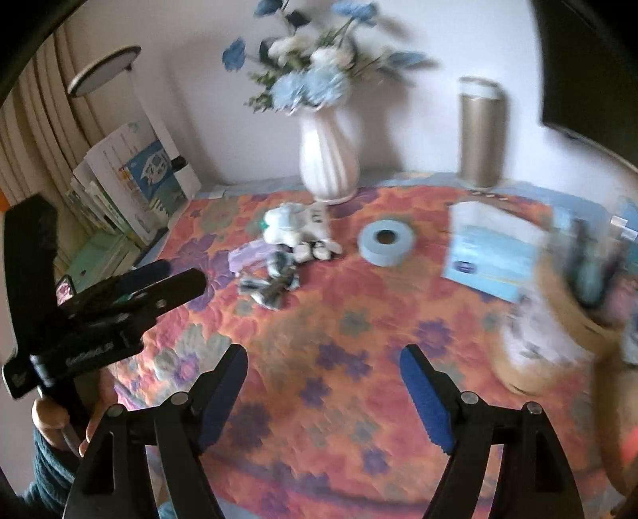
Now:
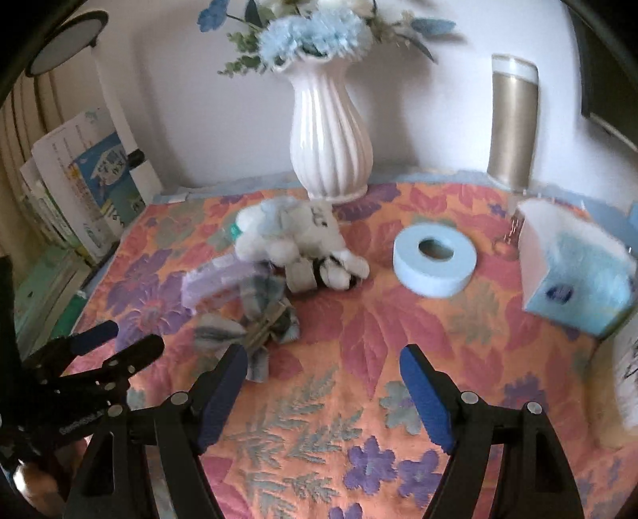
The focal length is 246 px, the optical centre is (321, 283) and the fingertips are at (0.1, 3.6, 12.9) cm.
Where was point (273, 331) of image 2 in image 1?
[285, 283]
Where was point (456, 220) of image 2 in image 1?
[415, 215]
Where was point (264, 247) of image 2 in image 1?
[281, 235]
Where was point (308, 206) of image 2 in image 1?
[309, 209]
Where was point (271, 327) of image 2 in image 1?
[284, 281]
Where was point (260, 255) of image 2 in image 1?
[279, 240]
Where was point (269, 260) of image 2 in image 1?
[284, 243]
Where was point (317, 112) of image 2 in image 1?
[315, 141]
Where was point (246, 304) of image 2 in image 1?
[270, 269]
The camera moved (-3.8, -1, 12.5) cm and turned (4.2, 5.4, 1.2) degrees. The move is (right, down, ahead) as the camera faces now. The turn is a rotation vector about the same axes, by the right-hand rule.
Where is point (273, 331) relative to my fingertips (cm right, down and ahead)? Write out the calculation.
Same point in image 1: (285, 283)
Lens distortion: small
Corrected for the turn = (285, 283) rotated by (-4.2, -5.4, -1.2) degrees = (261, 302)
Disparity in y = 302 − 331 = -29 px
Pixels from centre = 302 − 283 = 19 px
Depth = (focal length × move down − pixels from centre × move ahead) / disparity = (246 × (-1) − 19 × 12.5) / (-29) = (-246 − 237.5) / (-29) = -483.5 / (-29) = 16.7 cm
Right of the camera = (x − centre x) × depth / focal length = (273 − 321) × 16.7 / 246 = -3.3 cm
Down from the camera = (y − centre y) × depth / focal length = (331 − 283) × 16.7 / 246 = 3.3 cm
Offset = (right, down, depth) − fingertips = (-3.3, 3.3, 16.7) − (0.1, 3.6, 12.9) = (-3.4, -0.3, 3.8) cm
Would the fingertips close on that exact spot? no
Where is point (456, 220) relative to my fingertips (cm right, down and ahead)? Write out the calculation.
Same point in image 1: (415, 215)
Lens distortion: too large to triangulate
Depth by eye ≈ 22.0 cm
Right of the camera ≈ 13.9 cm
Down from the camera ≈ -6.5 cm
Offset = (right, down, depth) − fingertips = (13.9, -6.5, 22.0) − (0.1, 3.6, 12.9) = (13.8, -10.1, 9.1) cm
Would the fingertips close on that exact spot? no
